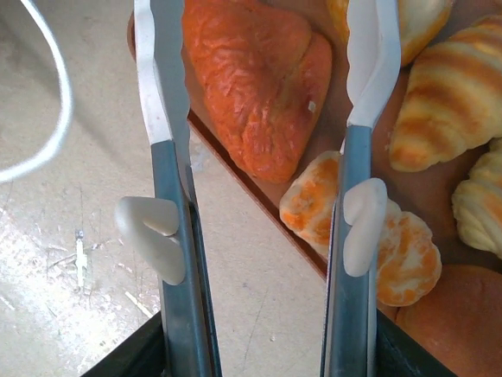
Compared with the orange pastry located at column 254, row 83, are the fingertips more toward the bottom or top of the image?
Bottom.
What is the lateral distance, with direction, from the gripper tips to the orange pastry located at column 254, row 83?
Left 0.9 centimetres.
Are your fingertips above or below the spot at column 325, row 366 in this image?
Above.
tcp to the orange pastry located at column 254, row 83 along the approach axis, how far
14.6 centimetres.
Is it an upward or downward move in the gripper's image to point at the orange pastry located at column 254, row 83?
Up.
